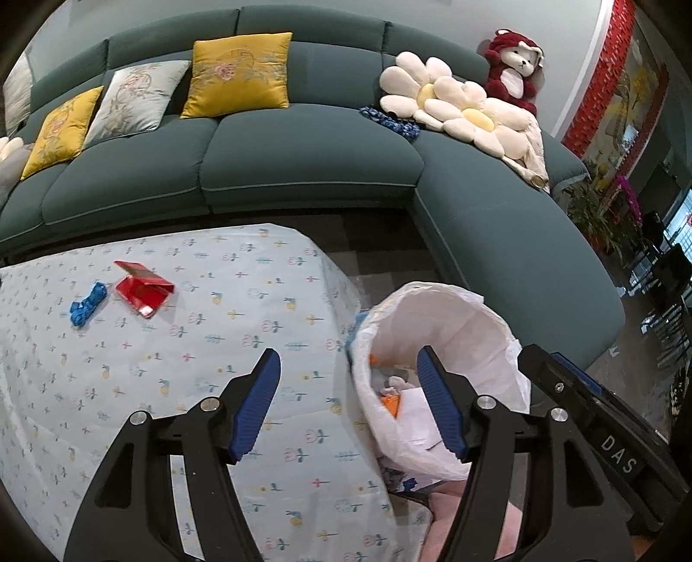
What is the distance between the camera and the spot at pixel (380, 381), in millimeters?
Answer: 412 millimeters.
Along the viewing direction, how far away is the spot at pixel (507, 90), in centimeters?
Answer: 105.8 centimeters.
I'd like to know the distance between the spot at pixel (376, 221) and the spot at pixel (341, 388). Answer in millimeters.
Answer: 968 millimeters.
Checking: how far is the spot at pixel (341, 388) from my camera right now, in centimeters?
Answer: 27.3 centimeters.
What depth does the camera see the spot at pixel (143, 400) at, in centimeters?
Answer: 21.1 centimeters.
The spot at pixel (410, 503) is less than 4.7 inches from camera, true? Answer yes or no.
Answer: No.
